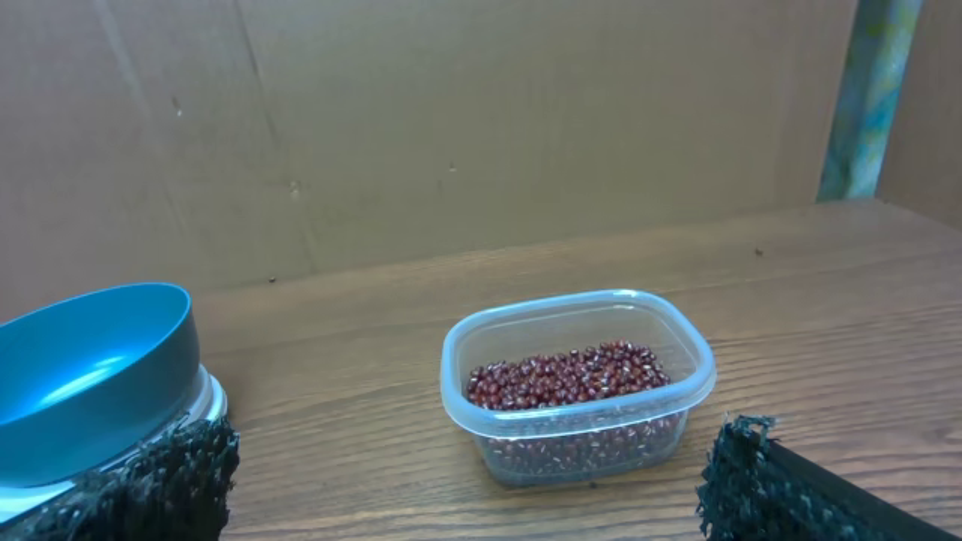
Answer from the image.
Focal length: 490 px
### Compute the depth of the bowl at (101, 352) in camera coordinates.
39.9 cm

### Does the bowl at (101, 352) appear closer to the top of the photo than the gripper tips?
Yes

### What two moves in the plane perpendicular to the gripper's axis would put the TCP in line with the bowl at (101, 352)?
Left 31.1 cm and down 15.8 cm

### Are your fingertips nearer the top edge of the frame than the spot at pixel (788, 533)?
Yes

